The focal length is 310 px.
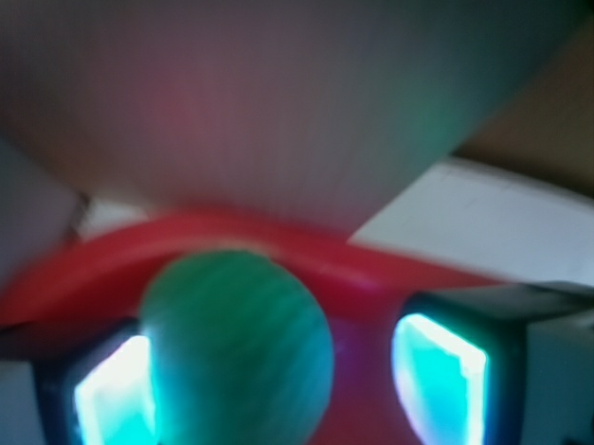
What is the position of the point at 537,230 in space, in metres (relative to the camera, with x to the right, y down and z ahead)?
(0.083, 0.003, 0.105)

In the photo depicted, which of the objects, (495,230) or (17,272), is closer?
(17,272)

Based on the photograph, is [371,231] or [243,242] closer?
[243,242]

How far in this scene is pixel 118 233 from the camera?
67 mm

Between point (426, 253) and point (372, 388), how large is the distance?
4.3 centimetres

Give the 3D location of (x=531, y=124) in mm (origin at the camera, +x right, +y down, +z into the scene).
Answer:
(71, -30, 91)

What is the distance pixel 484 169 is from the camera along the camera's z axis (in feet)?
0.36

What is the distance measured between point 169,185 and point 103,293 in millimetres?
30

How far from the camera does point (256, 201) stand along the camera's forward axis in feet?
0.20

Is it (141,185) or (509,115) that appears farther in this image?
(509,115)

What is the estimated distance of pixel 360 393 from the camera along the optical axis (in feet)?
0.25

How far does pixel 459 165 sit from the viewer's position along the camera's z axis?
0.11m

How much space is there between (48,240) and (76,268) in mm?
20

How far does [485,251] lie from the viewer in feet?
0.33

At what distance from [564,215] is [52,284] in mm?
157

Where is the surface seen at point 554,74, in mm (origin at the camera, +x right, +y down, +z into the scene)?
(66, -38, 75)

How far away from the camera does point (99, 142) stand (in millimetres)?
52

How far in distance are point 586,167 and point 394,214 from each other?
7.1 cm

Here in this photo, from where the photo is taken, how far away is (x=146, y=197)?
0.232 ft

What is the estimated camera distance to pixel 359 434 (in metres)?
0.07
